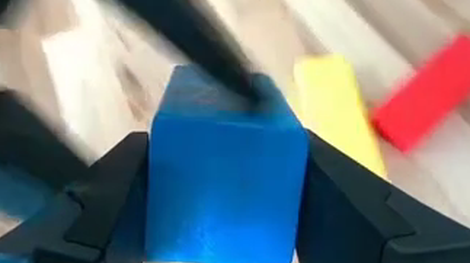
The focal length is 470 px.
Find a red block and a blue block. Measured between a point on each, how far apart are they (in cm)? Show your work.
Red block: at (459, 67), depth ≈ 28.1 cm
Blue block: at (226, 154), depth ≈ 8.7 cm
Offset across the image ≈ 16.3 cm
Depth offset = 28.1 − 8.7 = 19.4 cm
Straight-line distance = √(offset across the image² + depth offset²) = √(16.3² + 19.4²) = 25.3 cm
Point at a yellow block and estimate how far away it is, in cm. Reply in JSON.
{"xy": [333, 112], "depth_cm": 27.6}
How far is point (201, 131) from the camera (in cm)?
8.7
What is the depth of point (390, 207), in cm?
7.1
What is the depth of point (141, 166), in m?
0.087
